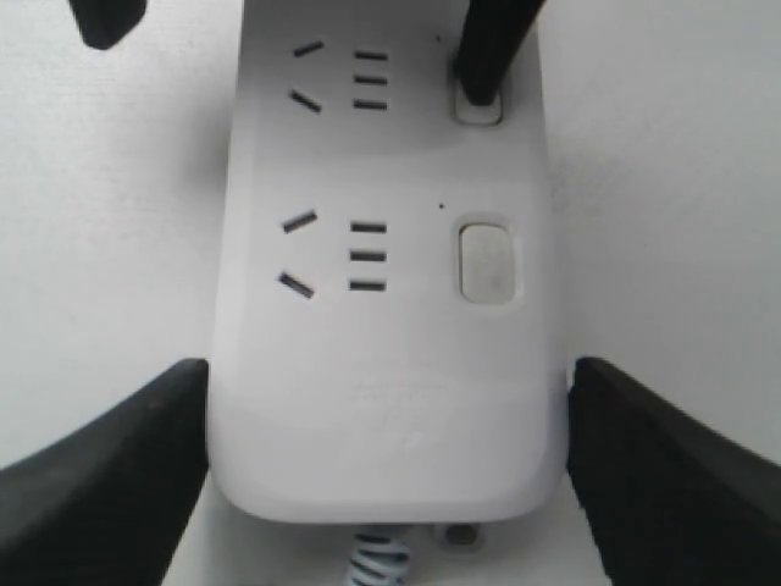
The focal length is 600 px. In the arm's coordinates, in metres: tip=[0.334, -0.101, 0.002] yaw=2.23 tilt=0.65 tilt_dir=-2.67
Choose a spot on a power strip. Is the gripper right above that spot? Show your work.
Power strip: at (388, 390)
Going straight down, the gripper lands at: (396, 426)
Error right in the image ≈ -0.003 m
Error up in the image ≈ 0.006 m
Image right, in the arm's axes = (cos(yaw), sin(yaw)) = (cos(2.23), sin(2.23)) = (-0.612, 0.790)
Image up, in the arm's axes = (-sin(yaw), cos(yaw)) = (-0.790, -0.612)
Move = error right × image right + error up × image up = -0.003 × (-0.612, 0.790) + 0.006 × (-0.790, -0.612) = (-0.003, -0.006) m
Target = tip + move = (0.334, -0.101) + (-0.003, -0.006) = (0.331, -0.107) m
Distance to move = √((-0.003)² + (-0.006)²) = 0.007 m
Lined up (within 0.02 m)? 0.007 < 0.02, so yes
